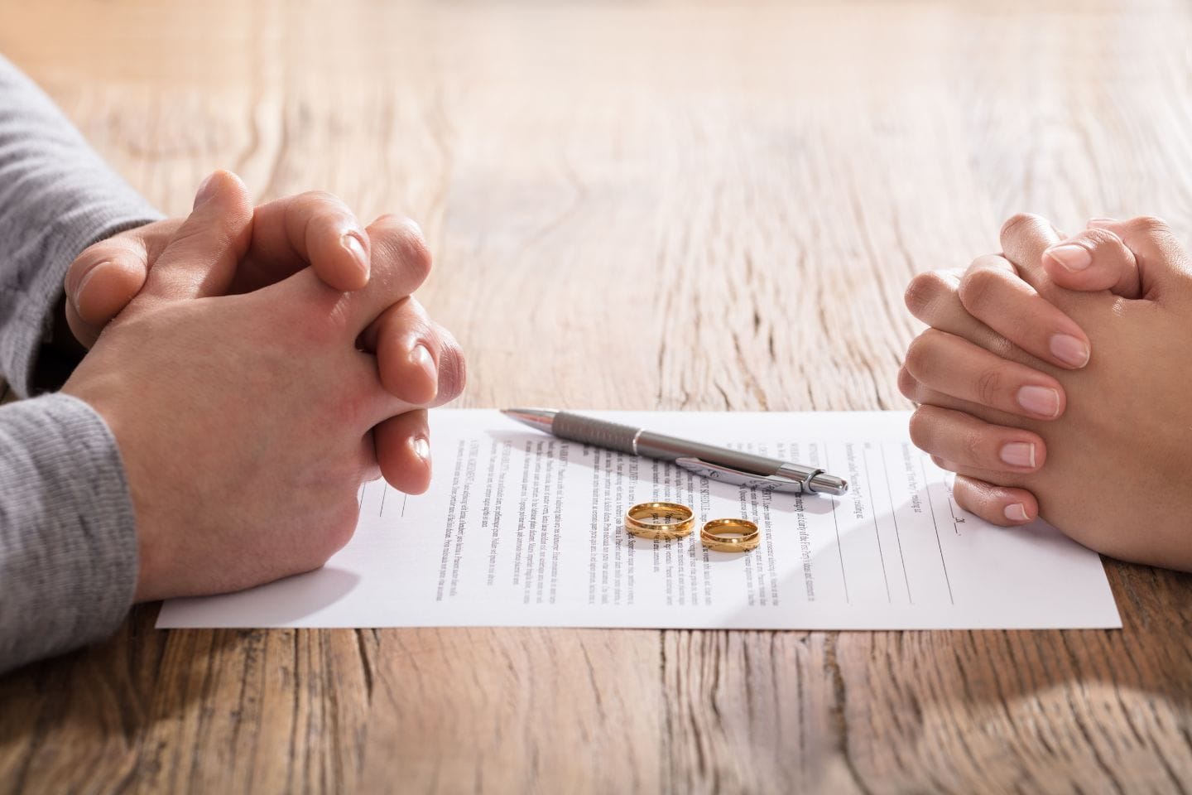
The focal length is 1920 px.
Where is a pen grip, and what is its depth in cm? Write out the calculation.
Pixel: (593, 431)
Endpoints: (552, 422), (632, 440)
Size in the image = sqrt((632 - 552)^2 + (440 - 422)^2) = 82 px
True size ≈ 2.9 cm
Depth = focal length * true size / size in the image = 1920 * 2.9 / 82 = 67.9 cm
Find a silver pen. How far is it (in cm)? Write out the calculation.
Pixel: (682, 452)
Endpoints: (501, 411), (847, 490)
Size in the image = sqrt((847 - 501)^2 + (490 - 411)^2) = 355 px
True size ≈ 12.3 cm
Depth = focal length * true size / size in the image = 1920 * 12.3 / 355 = 66.5 cm
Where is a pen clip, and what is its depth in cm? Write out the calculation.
Pixel: (739, 475)
Endpoints: (675, 463), (802, 489)
Size in the image = sqrt((802 - 675)^2 + (489 - 463)^2) = 130 px
True size ≈ 4.5 cm
Depth = focal length * true size / size in the image = 1920 * 4.5 / 130 = 66.5 cm
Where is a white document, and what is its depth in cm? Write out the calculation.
Pixel: (601, 575)
Endpoints: (165, 610), (1094, 553)
Size in the image = sqrt((1094 - 165)^2 + (610 - 553)^2) = 931 px
True size ≈ 30.1 cm
Depth = focal length * true size / size in the image = 1920 * 30.1 / 931 = 62.1 cm
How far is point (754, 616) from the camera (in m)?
0.59
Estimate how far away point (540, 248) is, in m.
0.85
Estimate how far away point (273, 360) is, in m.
0.61
